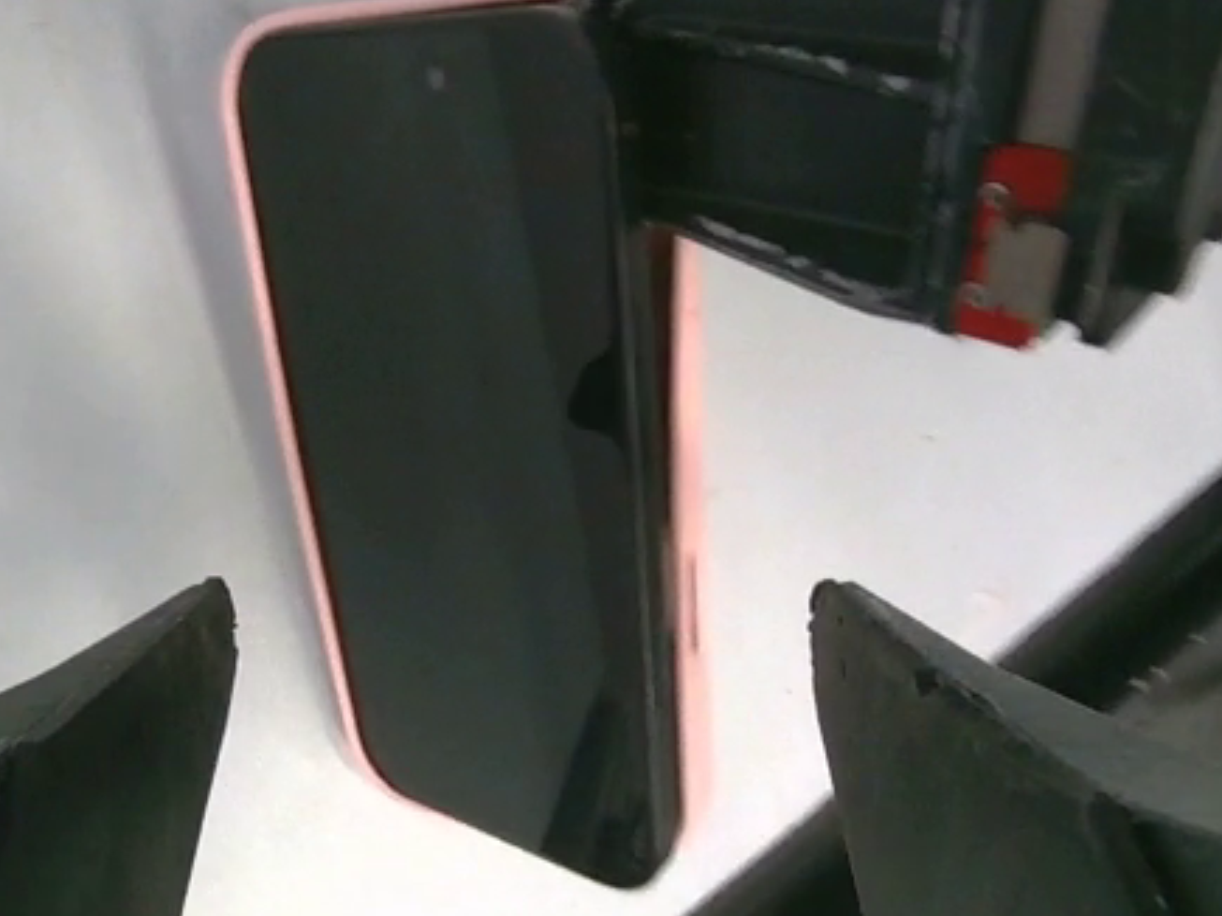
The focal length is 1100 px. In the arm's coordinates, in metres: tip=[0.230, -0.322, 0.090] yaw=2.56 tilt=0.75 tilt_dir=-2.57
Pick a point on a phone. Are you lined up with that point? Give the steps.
Phone: at (481, 341)
Going straight down, the gripper lands at: (454, 558)
Gap right in the image ≈ 0.002 m
Gap up in the image ≈ 0.036 m
Image right, in the arm's axes = (cos(yaw), sin(yaw)) = (cos(2.56), sin(2.56)) = (-0.836, 0.549)
Image up, in the arm's axes = (-sin(yaw), cos(yaw)) = (-0.549, -0.836)
Move = gap right × image right + gap up × image up = 0.002 × (-0.836, 0.549) + 0.036 × (-0.549, -0.836) = (-0.021, -0.029) m
Target = tip + move = (0.230, -0.322) + (-0.021, -0.029) = (0.209, -0.351) m
Length of the move = √((-0.021)² + (-0.029)²) = 0.036 m
Lined up (within 0.02 m)? 0.036 ≥ 0.02, so no
